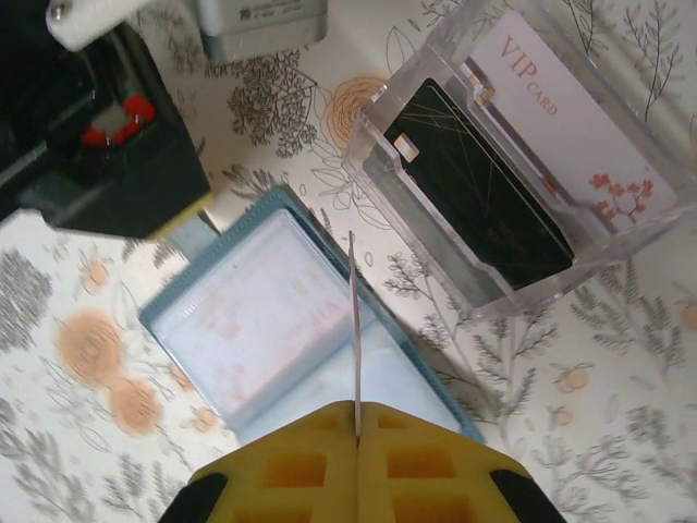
Input: Let me check the distance from the spot at (467,396) to the card holder located at (263,316).
Output: 10.8 cm
Input: Let me check the distance from the spot at (2,194) to the spot at (613,365).
Output: 24.0 cm
Input: Let me check the distance from the spot at (525,464) to the spot at (561,465).
Output: 1.7 cm
Input: Let me check the distance from the spot at (57,120) to the spot at (452,211).
Output: 13.7 cm
Input: From where this photo was taken, how far away is the card holder located at (263,316)?
Output: I'd estimate 20.8 cm.
Input: What's the depth of the spot at (57,120) in this frame?
Output: It's 10.3 cm away.
Input: What distance separates the spot at (467,396) from the camera?
Output: I'd say 20.9 cm.
Input: Does the spot at (2,194) sit beyond the 5 cm mark from the camera? (yes/no)
Output: Yes.
